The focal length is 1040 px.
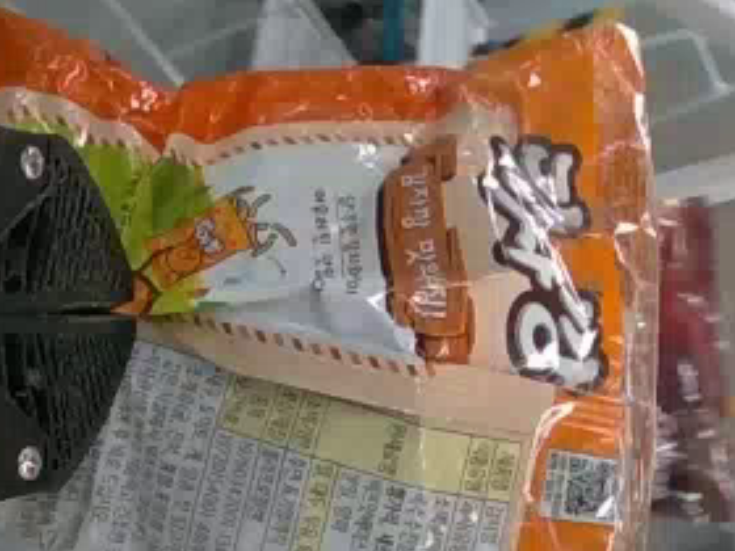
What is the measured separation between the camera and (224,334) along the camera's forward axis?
163 mm

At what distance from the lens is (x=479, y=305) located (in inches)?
6.46

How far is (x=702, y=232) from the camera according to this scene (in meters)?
0.449

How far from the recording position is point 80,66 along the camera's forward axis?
0.587 feet

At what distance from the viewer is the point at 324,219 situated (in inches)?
6.67

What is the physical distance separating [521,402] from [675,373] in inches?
10.56

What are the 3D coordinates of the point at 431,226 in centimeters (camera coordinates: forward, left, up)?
(16.7, -1.1, 0.8)

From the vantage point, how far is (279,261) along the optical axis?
0.545ft

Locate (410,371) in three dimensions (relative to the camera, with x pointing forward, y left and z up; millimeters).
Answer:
(160, -7, -15)

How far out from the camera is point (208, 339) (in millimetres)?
164

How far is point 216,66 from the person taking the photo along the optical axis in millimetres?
2372

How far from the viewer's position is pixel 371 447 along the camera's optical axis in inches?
6.28

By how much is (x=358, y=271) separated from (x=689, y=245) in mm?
315

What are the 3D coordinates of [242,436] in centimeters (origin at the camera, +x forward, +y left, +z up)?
(16.4, 1.9, -2.5)
